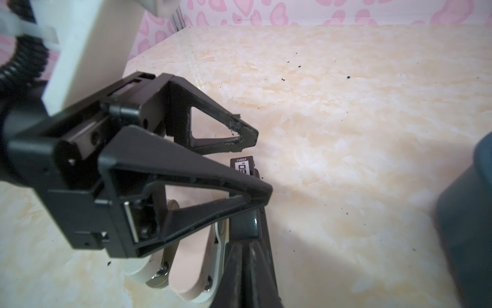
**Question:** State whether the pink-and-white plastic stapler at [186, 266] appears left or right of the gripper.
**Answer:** Left.

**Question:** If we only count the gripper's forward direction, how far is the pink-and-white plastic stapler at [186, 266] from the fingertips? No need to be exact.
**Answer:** About 1 cm.

